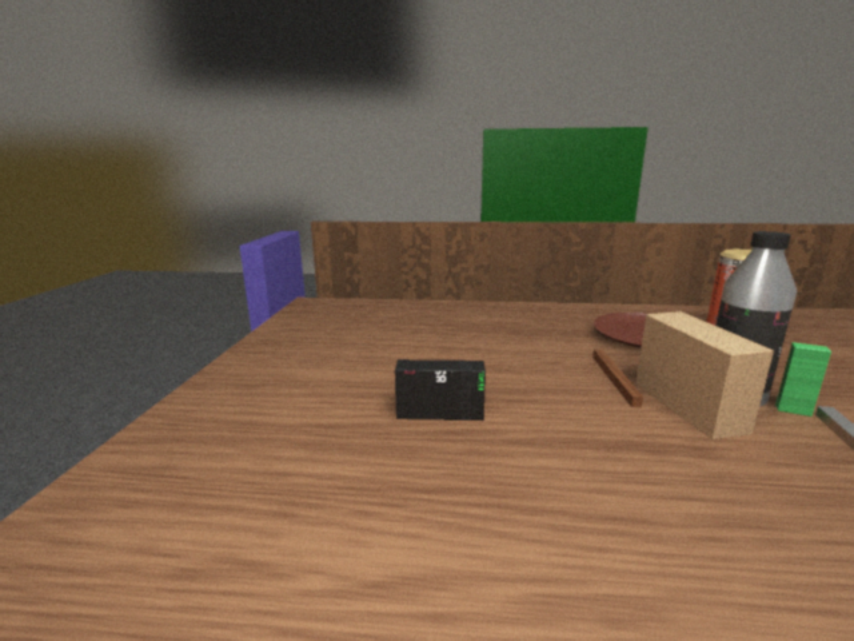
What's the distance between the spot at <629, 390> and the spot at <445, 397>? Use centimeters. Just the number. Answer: 20
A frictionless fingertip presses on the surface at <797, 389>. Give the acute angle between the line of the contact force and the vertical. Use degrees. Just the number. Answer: 90
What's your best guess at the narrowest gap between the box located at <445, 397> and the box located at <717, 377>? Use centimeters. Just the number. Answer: 19
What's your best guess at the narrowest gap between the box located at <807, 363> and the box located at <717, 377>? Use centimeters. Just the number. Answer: 6
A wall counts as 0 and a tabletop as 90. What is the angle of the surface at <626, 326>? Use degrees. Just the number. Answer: 88
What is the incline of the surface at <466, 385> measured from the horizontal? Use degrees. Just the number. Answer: 90
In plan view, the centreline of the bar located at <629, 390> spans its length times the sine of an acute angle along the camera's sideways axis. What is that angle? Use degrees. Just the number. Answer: 2
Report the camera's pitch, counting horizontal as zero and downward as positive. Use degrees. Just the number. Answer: 19
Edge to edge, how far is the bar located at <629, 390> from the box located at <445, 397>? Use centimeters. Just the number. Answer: 15
